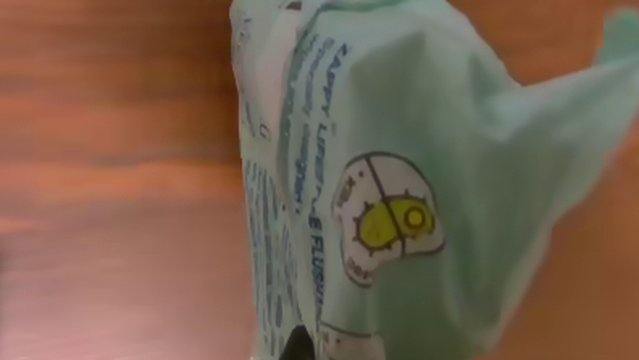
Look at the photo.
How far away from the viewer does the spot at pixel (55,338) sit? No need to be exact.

about 20 centimetres

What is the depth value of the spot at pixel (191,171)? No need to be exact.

about 22 centimetres

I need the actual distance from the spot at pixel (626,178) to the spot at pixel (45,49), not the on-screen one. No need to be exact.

about 30 centimetres

